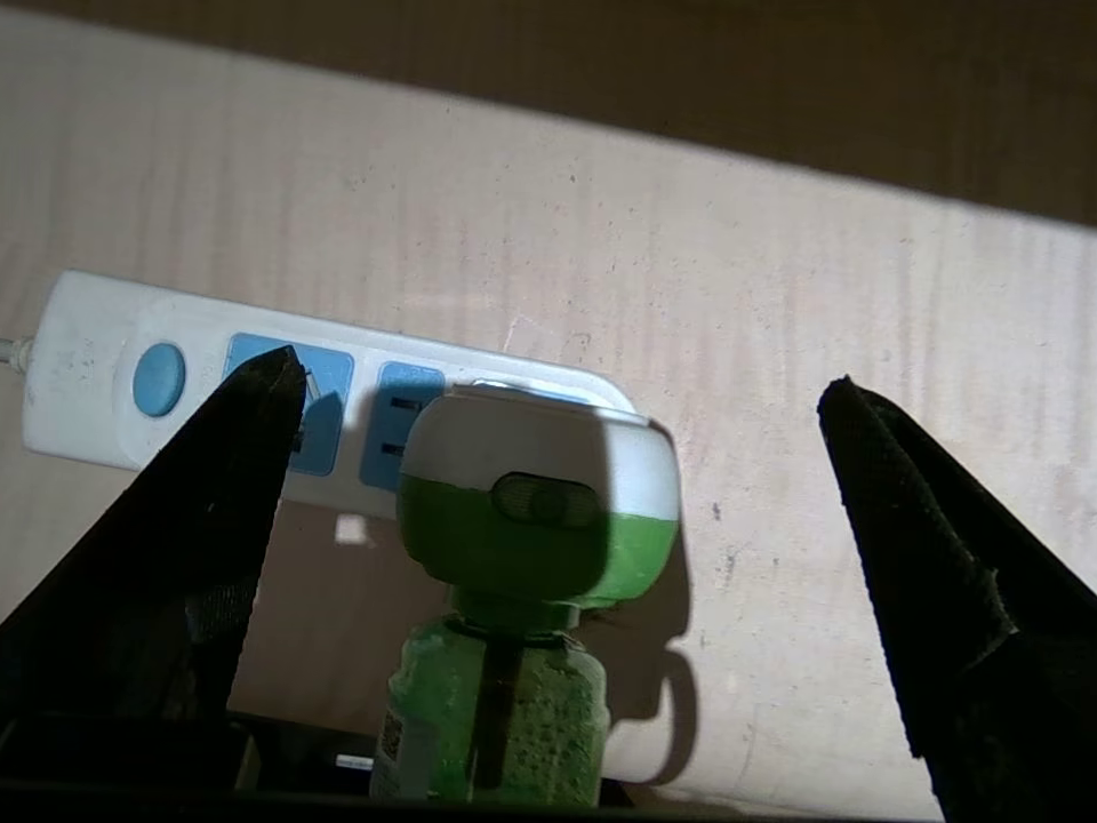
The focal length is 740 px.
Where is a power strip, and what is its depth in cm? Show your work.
Position in the image: (143, 344)
Edges: (308, 502), (343, 324)
Size in pixels = √((343 - 308)² + (502 - 324)²) = 181 px
Real size ≈ 5.5 cm
Distance = focal length × real size / size in pixels = 740 × 5.5 / 181 = 22.5 cm
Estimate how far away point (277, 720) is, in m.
0.236
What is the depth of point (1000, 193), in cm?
24.9
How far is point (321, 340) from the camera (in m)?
0.223
